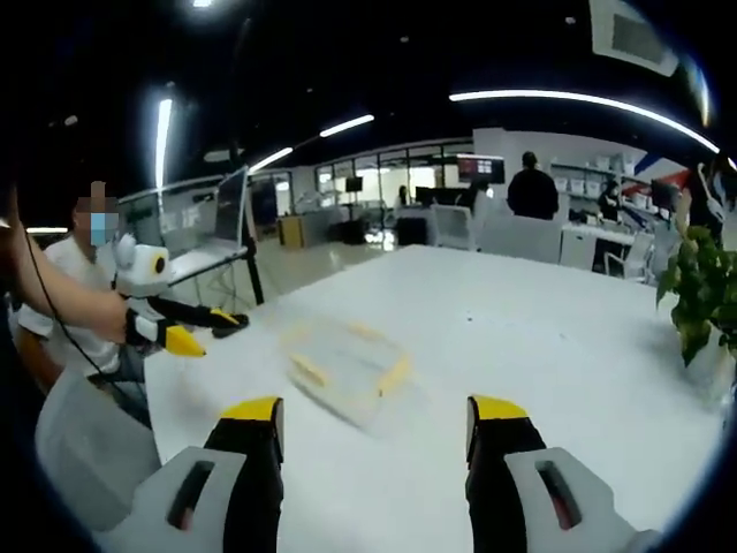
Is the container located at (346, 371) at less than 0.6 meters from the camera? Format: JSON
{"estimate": true}

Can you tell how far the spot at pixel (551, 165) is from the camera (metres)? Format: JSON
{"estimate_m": 3.69}

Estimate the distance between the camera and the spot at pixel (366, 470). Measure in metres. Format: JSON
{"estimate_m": 0.21}

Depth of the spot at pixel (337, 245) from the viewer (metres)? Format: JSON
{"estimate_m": 4.94}

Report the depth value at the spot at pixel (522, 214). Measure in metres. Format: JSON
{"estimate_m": 2.06}

